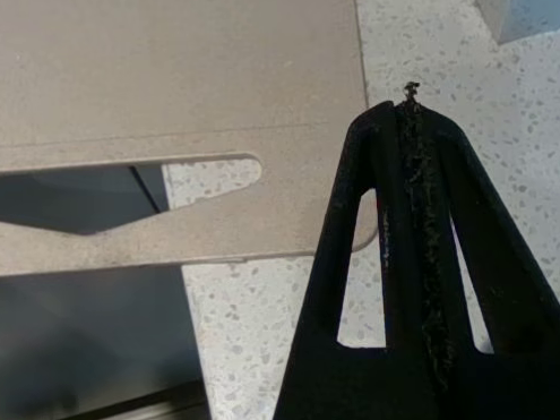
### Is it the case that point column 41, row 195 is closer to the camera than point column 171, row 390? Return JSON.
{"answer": true}

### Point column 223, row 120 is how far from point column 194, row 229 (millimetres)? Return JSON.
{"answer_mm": 55}

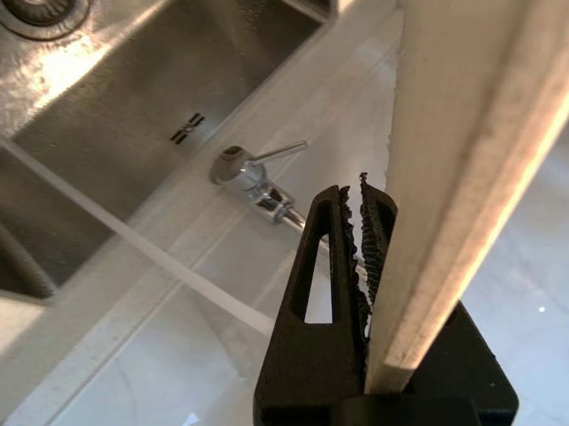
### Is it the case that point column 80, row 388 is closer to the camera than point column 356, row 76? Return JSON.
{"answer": true}

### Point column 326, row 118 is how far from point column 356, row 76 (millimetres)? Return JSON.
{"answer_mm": 97}

